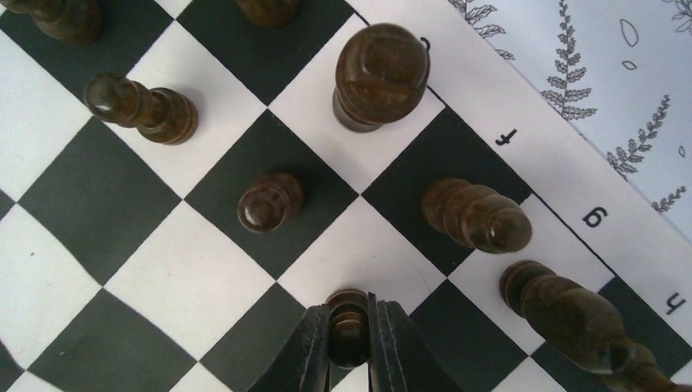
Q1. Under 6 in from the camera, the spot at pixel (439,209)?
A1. Yes.

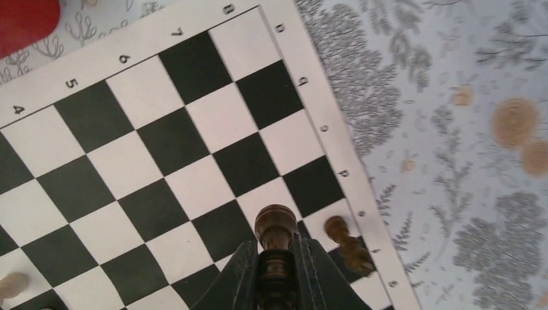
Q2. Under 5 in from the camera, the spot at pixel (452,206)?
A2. No.

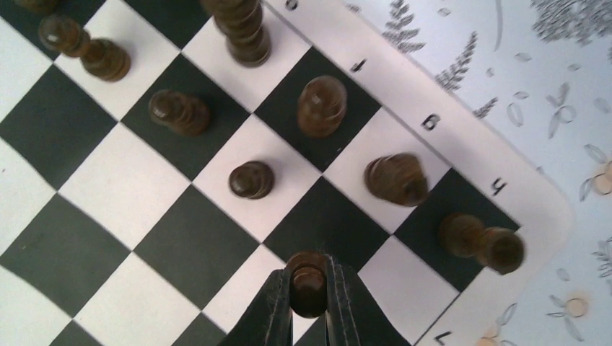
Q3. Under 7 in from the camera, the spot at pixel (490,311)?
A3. Yes.

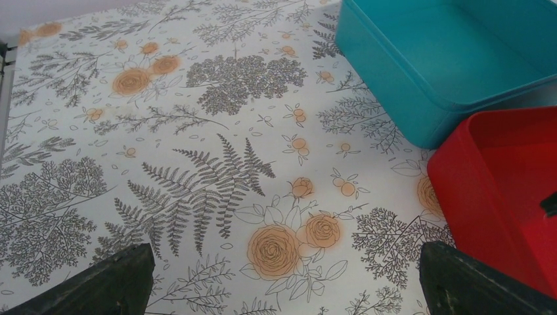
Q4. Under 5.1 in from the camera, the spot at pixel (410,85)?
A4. No.

